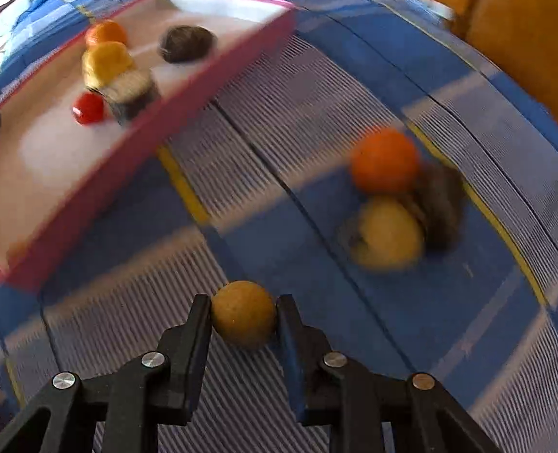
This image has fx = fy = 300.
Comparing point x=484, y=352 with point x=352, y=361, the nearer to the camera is point x=352, y=361.
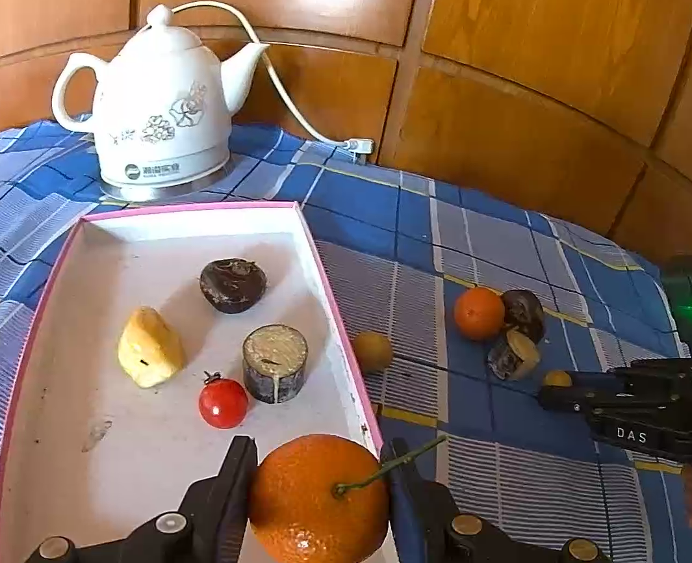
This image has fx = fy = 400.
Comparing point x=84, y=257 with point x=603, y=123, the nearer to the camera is point x=84, y=257.
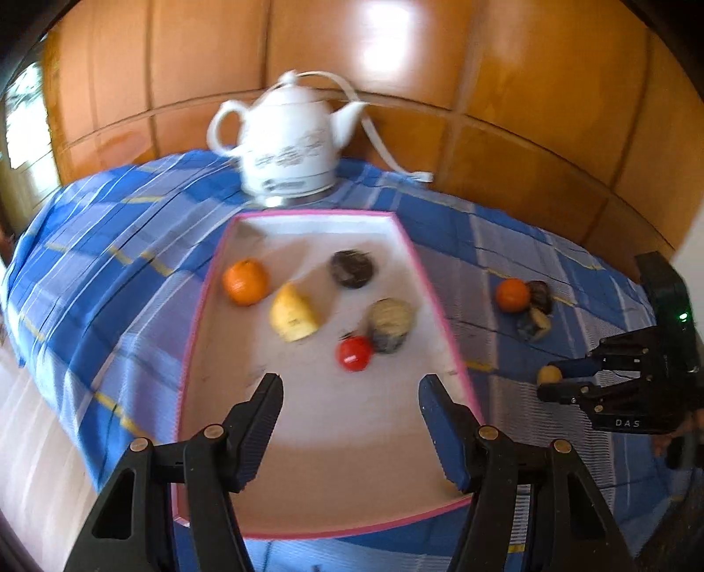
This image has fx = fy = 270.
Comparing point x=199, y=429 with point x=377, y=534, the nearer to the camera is point x=377, y=534.
